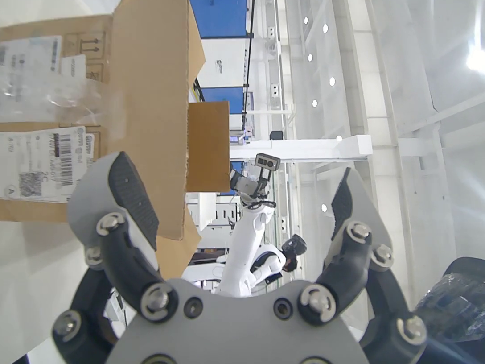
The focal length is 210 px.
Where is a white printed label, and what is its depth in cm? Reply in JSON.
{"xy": [41, 165], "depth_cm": 22.0}
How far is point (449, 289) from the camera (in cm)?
39.8
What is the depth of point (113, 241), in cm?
7.2
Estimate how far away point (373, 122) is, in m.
4.869
